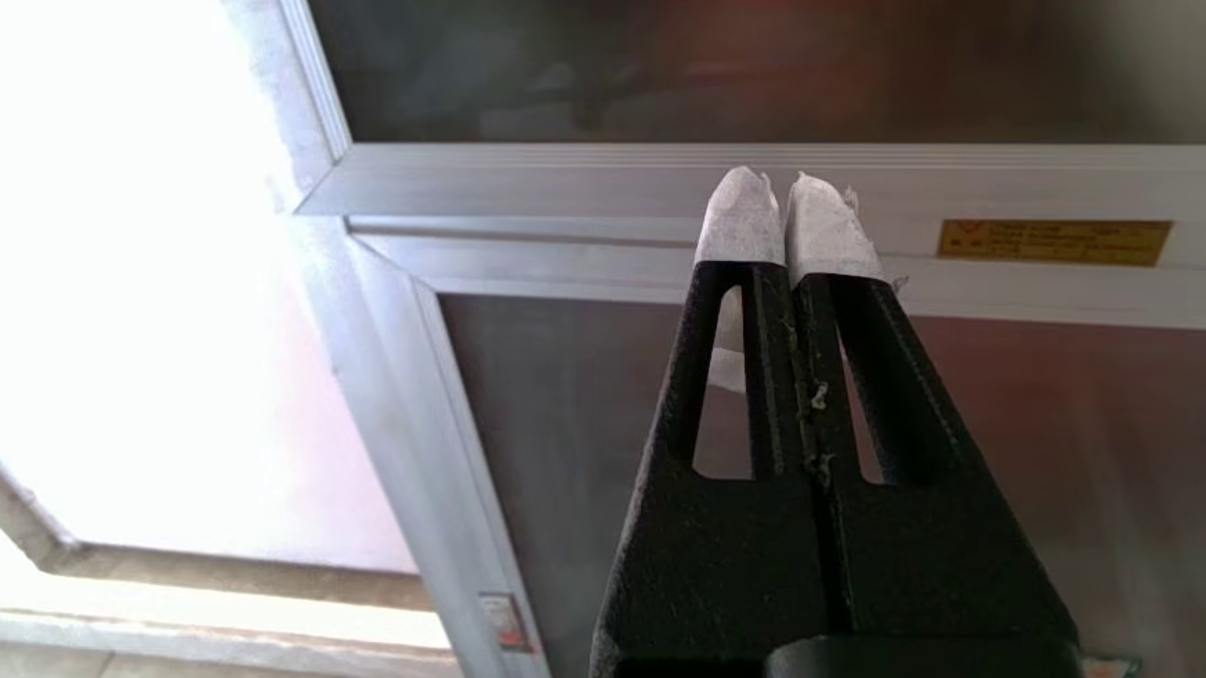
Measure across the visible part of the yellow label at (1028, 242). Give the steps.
Real size ≈ 8.7 cm
Edges: (938, 242), (1165, 243)
Size in the image = sqrt((1165 - 938)^2 + (243 - 242)^2) = 227 px
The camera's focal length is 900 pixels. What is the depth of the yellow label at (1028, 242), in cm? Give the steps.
Distance from the camera = focal length * real size / size in the image = 900 * 8.7 / 227 = 34.5 cm
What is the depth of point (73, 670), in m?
1.144
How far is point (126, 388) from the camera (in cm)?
85.9
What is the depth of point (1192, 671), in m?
0.593
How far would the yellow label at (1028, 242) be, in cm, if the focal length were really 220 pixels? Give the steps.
Distance from the camera = focal length * real size / size in the image = 220 * 8.7 / 227 = 8.4 cm
